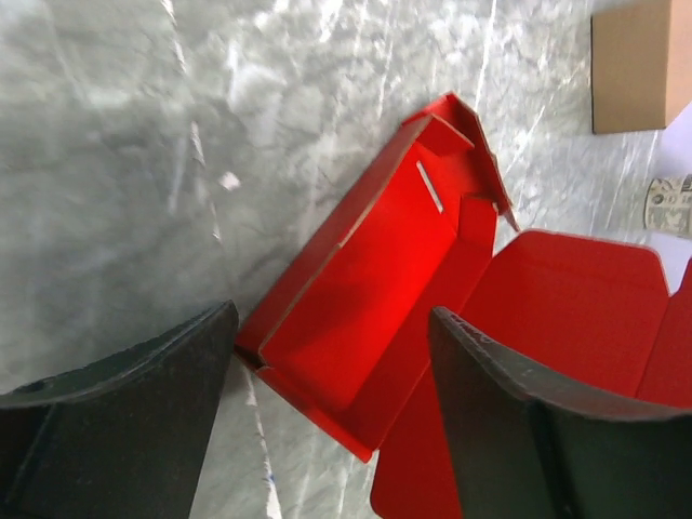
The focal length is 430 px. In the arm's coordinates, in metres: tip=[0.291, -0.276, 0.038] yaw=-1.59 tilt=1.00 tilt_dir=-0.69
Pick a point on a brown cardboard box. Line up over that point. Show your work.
Brown cardboard box: at (642, 38)
Spot straight below the gripper: (283, 298)
Offset right in the image ≈ 0.287 m
Offset up in the image ≈ 0.157 m
Image right, in the arm's axes = (cos(yaw), sin(yaw)) = (cos(-1.59), sin(-1.59)) = (-0.019, -1.000)
Image up, in the arm's axes = (-sin(yaw), cos(yaw)) = (1.000, -0.019)
Move = offset right * image right + offset up * image up = 0.287 * (-0.019, -1.000) + 0.157 * (1.000, -0.019) = (0.152, -0.290) m
Target = tip + move = (0.291, -0.276) + (0.152, -0.290) = (0.443, -0.566) m
Length of the move = sqrt(0.152^2 + (-0.290)^2) = 0.327 m
Already lined up (within 0.02 m)? 0.327 >= 0.02, so no
